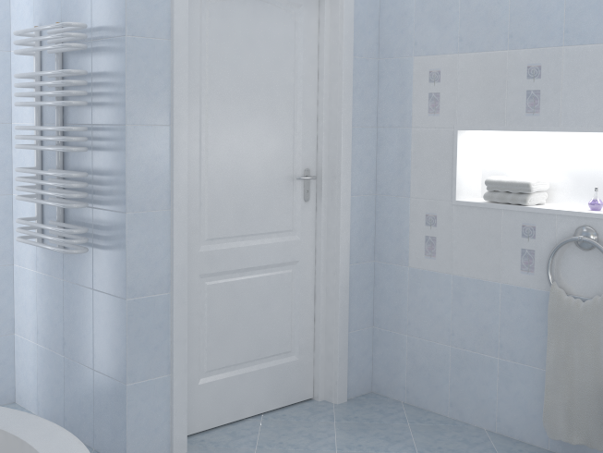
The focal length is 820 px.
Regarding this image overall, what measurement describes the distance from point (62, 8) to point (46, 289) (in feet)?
4.02

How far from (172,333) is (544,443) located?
1.62 meters

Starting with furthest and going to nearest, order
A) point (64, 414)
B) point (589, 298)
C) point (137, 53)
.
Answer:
1. point (64, 414)
2. point (589, 298)
3. point (137, 53)

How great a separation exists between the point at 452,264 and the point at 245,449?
4.06 ft

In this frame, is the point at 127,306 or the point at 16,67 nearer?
the point at 127,306

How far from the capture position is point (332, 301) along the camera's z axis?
397 centimetres

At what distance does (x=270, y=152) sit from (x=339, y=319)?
34.6 inches

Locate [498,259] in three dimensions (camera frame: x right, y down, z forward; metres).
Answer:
(0.85, 0.14, 3.60)

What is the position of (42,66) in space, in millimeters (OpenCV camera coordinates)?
(-1133, -699, 3508)

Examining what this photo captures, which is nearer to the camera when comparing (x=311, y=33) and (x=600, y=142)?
(x=600, y=142)

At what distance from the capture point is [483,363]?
370cm

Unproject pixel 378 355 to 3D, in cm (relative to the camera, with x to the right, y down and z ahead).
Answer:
(38, 64, 415)

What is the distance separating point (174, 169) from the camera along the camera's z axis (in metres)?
3.20

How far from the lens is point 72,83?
3.10 m

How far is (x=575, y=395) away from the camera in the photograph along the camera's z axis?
131 inches

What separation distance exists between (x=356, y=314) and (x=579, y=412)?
45.6 inches

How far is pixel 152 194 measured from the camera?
3164 mm

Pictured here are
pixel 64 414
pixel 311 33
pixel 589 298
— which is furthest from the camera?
pixel 311 33

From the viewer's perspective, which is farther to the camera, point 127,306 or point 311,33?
point 311,33

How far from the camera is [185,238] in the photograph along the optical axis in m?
3.27

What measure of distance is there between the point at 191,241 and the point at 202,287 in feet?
0.72

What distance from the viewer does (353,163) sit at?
3.94 meters

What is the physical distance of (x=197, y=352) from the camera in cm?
354
